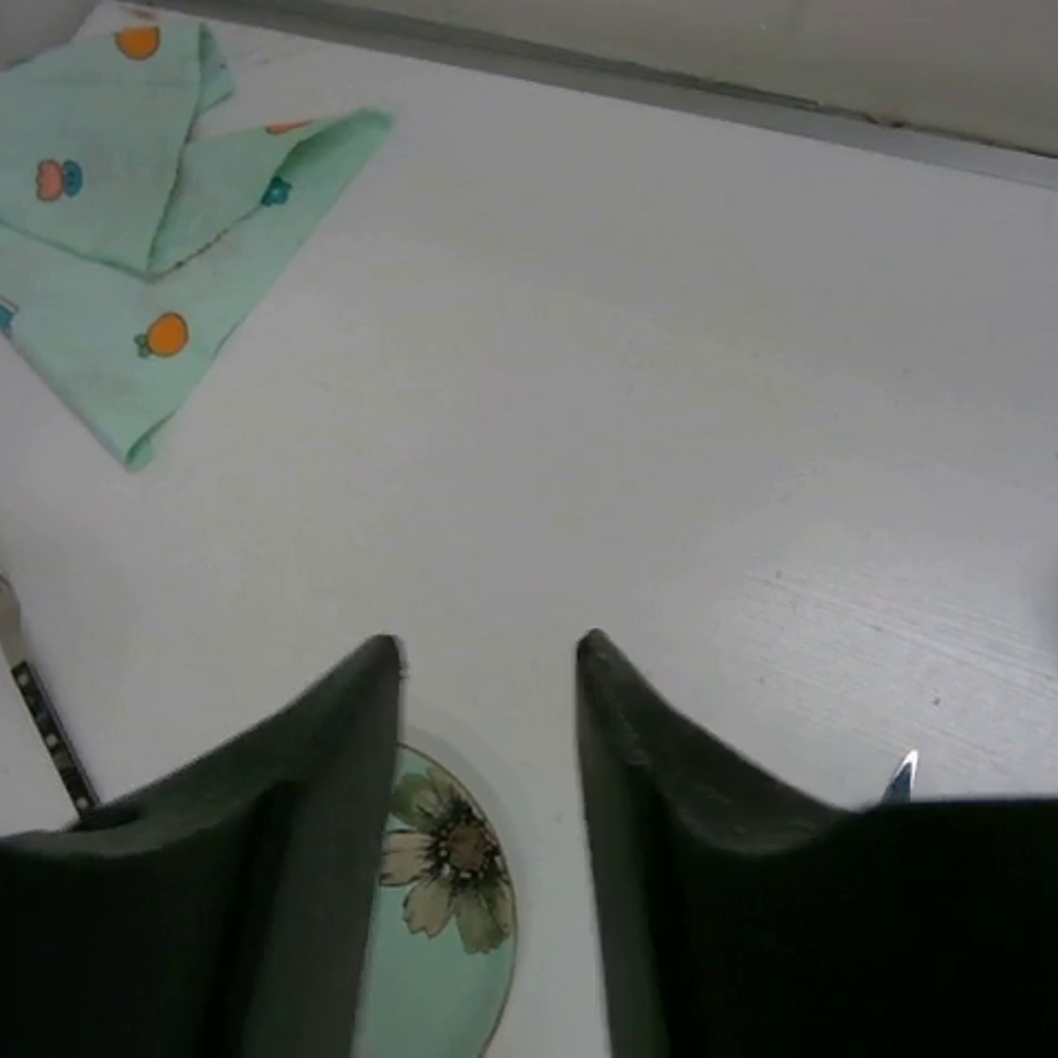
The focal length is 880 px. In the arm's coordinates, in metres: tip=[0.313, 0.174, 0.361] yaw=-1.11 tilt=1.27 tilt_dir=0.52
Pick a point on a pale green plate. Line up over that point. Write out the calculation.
Pale green plate: pixel (441, 942)
Going straight down, the gripper lands at: (642, 813)
Offset right in the picture: about -0.106 m
Offset up in the picture: about -0.060 m
Picture right, in the arm's axes = (cos(yaw), sin(yaw)) = (cos(-1.11), sin(-1.11)) = (0.445, -0.896)
Picture up, in the arm's axes = (-sin(yaw), cos(yaw)) = (0.896, 0.445)
Move = offset right * picture right + offset up * picture up = -0.106 * (0.445, -0.896) + (-0.060) * (0.896, 0.445) = (-0.101, 0.068) m
Goal = tip + move = (0.313, 0.174) + (-0.101, 0.068) = (0.212, 0.242) m
Length of the move = sqrt((-0.101)^2 + 0.068^2) = 0.122 m
Lined up before the move (within 0.02 m)? 0.122 >= 0.02, so no
